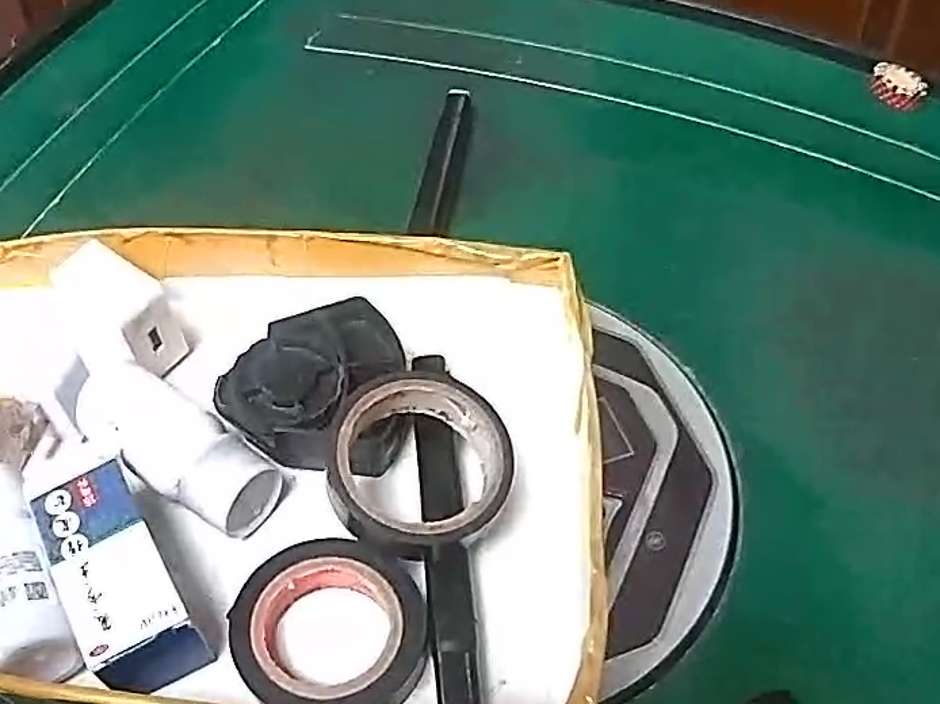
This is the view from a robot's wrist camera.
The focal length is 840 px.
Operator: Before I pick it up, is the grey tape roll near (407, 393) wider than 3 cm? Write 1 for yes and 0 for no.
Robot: 1
